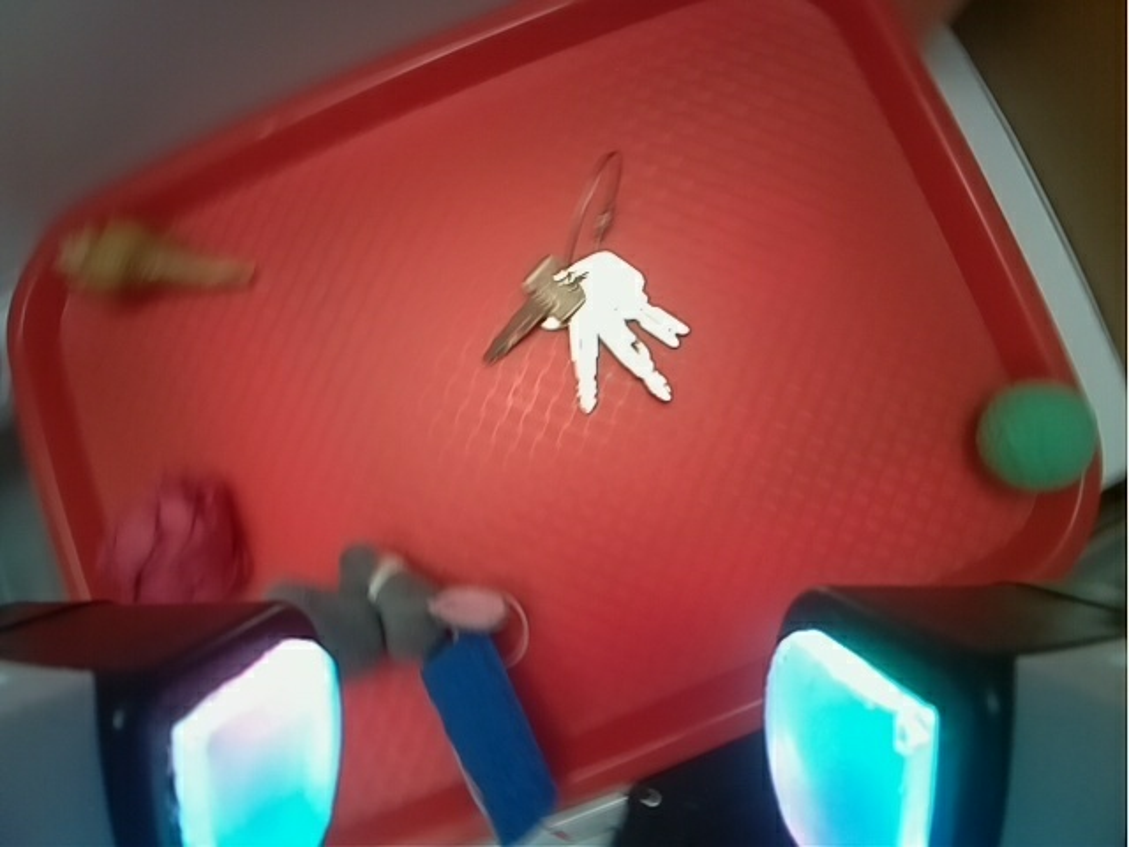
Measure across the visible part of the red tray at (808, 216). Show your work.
Actual span ≈ 31.5 cm
Opposite edges: (250, 533), (996, 206)
Span in the image = sqrt((996 - 250)^2 + (533 - 206)^2) = 815 px
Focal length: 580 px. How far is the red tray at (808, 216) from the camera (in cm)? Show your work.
Distance = focal length * actual span / span in the image = 580 * 31.5 / 815 = 22.4 cm
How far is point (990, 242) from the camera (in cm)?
20.7
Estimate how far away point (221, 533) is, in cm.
20.8
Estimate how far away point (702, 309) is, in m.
0.222
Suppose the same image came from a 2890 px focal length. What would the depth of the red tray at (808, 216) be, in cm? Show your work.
Distance = focal length * actual span / span in the image = 2890 * 31.5 / 815 = 111.7 cm
